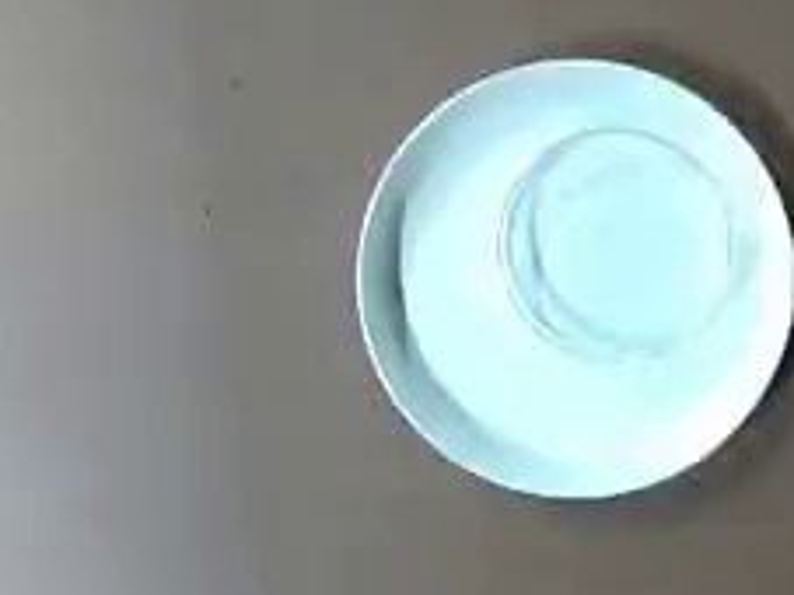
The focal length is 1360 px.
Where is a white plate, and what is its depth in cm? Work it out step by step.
Location: (578, 239)
Opposite edges: (577, 61), (577, 495)
Size in pixels = 495 - 61 = 434 px
True size ~ 18.4 cm
Depth = focal length * true size / size in pixels = 1360 * 18.4 / 434 = 57.7 cm
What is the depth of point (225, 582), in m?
0.61
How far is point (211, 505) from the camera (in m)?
0.60
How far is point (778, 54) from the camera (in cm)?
57.1
